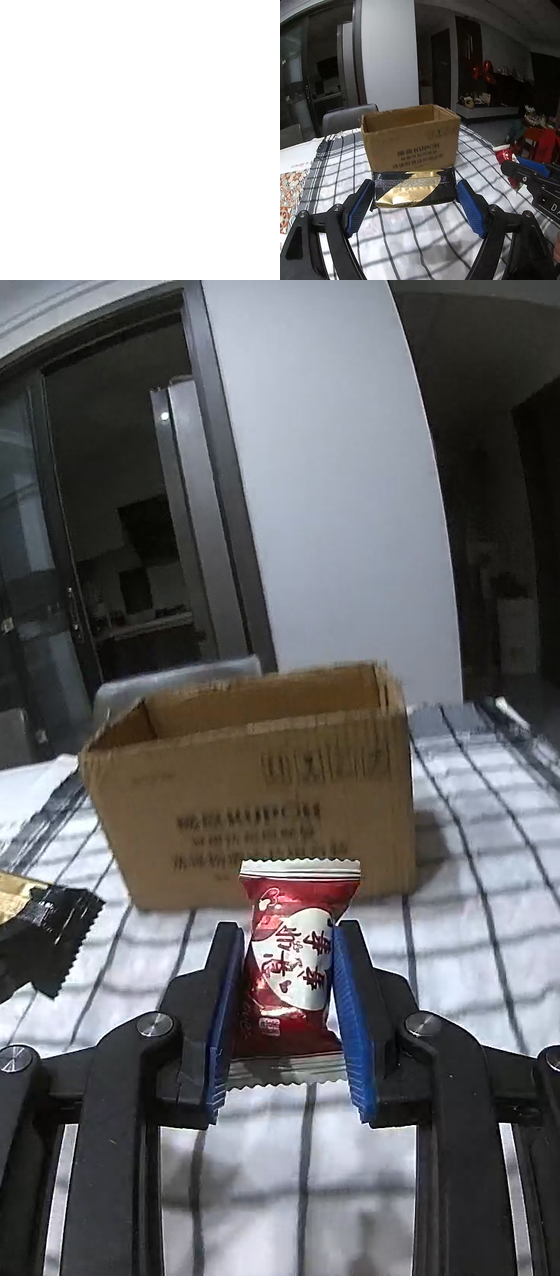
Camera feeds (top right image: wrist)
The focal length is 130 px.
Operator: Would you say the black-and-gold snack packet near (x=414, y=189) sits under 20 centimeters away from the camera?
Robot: Yes.
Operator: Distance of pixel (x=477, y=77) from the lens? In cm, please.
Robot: About 231.4 centimeters.
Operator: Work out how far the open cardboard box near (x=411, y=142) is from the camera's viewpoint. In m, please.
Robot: About 0.288 meters.
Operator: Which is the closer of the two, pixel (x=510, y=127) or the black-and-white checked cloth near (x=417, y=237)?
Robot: The black-and-white checked cloth near (x=417, y=237).
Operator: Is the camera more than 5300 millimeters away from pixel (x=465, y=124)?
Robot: No.
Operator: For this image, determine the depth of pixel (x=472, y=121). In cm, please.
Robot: About 259.6 centimeters.
